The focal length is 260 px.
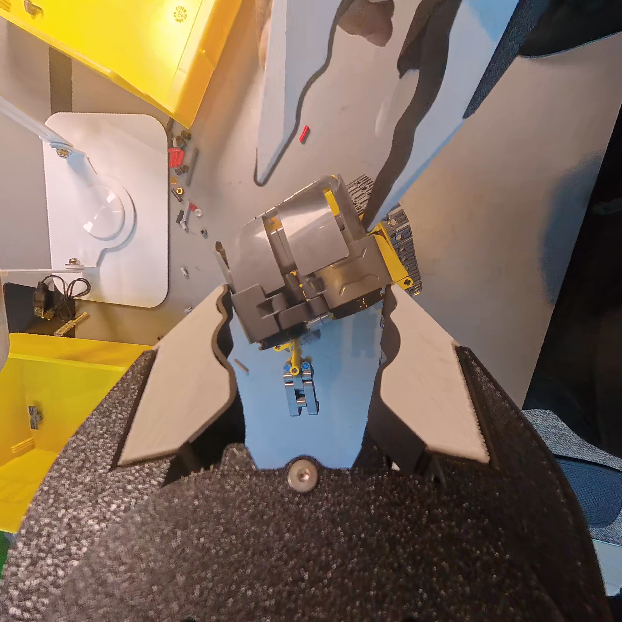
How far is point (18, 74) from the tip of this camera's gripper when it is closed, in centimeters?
48.0

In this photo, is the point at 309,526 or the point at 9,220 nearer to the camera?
the point at 309,526

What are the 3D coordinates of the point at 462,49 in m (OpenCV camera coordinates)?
(0.060, -0.103, 0.103)

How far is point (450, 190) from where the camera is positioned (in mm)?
272

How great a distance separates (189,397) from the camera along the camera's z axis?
0.238 ft

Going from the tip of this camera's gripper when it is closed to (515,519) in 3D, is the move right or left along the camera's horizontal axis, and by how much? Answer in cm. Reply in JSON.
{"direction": "right", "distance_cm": 3.9}

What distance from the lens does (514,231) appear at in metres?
0.269

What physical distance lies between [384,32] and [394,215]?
10.4 cm

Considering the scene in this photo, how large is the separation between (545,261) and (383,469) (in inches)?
12.66

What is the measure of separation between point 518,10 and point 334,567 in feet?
0.601

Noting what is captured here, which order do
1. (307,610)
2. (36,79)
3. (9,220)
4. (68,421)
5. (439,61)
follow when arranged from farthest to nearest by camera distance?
(68,421), (9,220), (36,79), (439,61), (307,610)

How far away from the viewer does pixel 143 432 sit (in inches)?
2.50

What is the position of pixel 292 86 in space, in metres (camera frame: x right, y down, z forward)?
(-0.007, -0.084, 0.098)

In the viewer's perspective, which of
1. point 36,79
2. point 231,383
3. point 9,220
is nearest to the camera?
point 231,383

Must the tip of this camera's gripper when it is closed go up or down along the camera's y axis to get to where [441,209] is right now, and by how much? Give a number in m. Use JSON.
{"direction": "up", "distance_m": 0.093}

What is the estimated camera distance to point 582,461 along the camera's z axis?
0.362 m

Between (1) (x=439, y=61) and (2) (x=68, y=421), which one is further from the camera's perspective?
(2) (x=68, y=421)

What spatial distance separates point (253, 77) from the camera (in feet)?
0.927

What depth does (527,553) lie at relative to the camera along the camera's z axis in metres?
0.045

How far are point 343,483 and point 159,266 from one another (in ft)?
1.157

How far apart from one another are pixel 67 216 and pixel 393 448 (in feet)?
1.490

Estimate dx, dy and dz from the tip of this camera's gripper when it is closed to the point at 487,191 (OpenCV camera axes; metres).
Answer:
(0.181, -0.107, 0.114)

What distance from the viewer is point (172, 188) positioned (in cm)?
31.4

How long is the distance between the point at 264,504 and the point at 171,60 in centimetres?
42.2

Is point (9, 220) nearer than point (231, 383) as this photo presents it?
No

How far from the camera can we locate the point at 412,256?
0.230 m

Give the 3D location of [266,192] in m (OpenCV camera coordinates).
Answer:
(-0.051, -0.136, 0.300)
